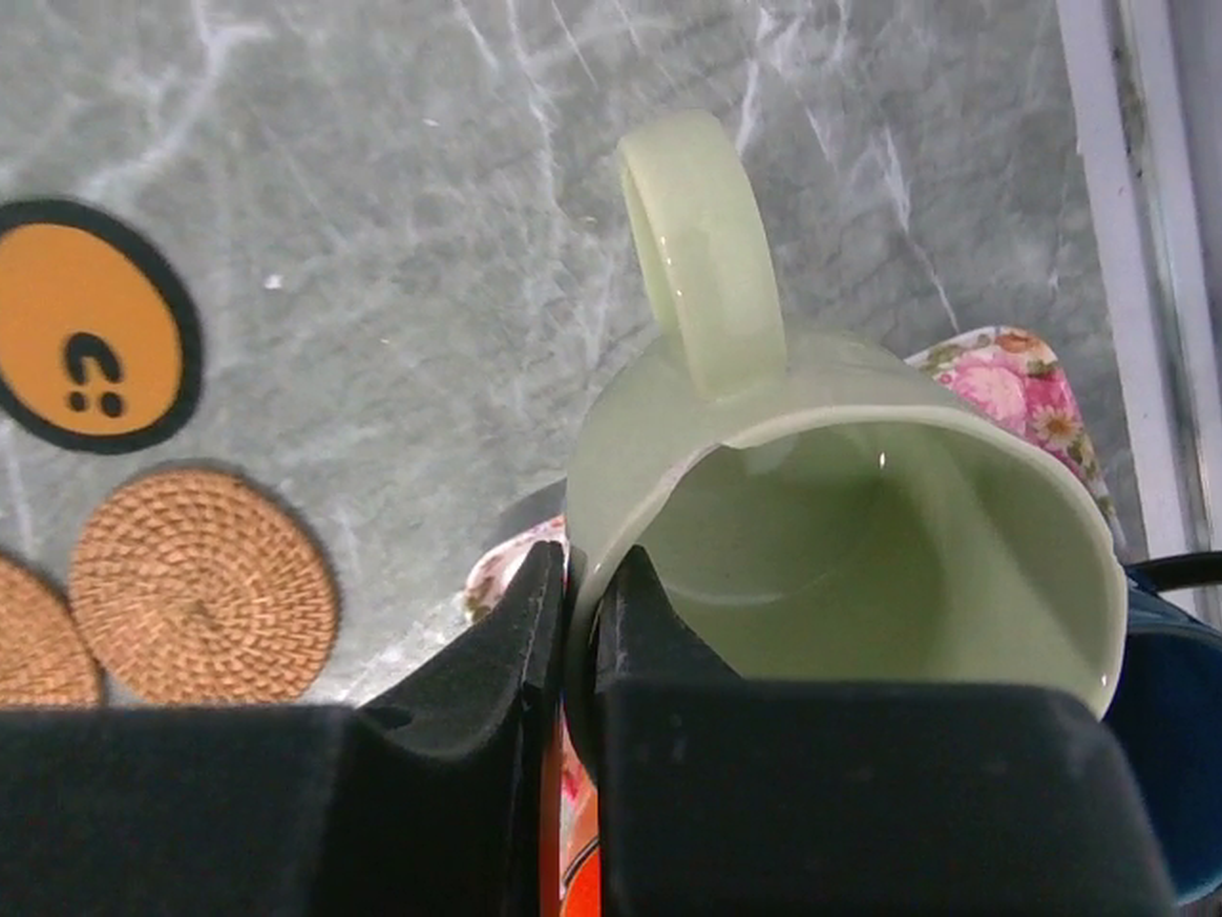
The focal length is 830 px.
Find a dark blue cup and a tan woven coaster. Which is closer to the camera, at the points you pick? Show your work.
Dark blue cup: at (1200, 711), depth ≈ 23.8 cm
Tan woven coaster: at (199, 583), depth ≈ 30.0 cm
Compare the depths: 23.8 < 30.0
Closer: dark blue cup
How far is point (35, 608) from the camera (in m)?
0.305
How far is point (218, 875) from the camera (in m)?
0.030
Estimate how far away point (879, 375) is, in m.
0.125
